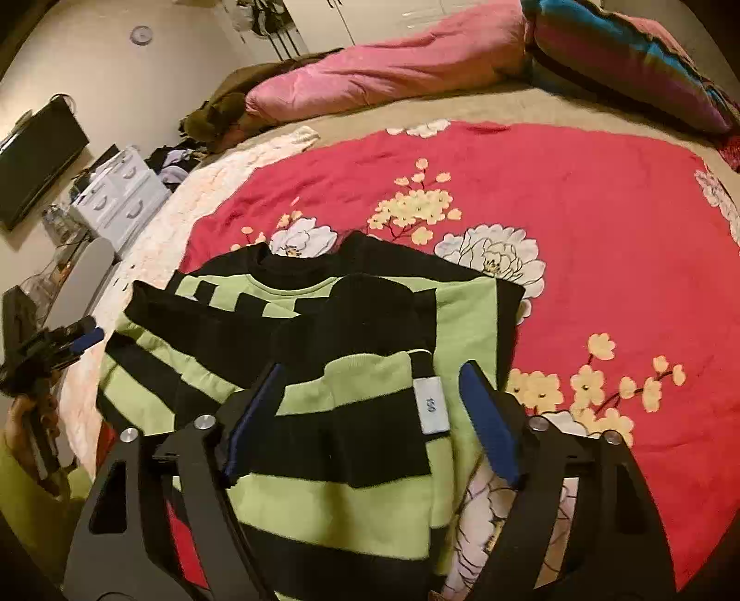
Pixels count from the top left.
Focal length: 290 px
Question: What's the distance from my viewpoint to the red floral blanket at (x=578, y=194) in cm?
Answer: approximately 22.6 cm

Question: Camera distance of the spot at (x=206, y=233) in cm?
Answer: approximately 39.8 cm

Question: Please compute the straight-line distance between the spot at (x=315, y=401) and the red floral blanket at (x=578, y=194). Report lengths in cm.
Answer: approximately 31.0 cm

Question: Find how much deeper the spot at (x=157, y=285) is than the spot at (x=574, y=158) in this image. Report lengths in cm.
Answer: approximately 17.7 cm

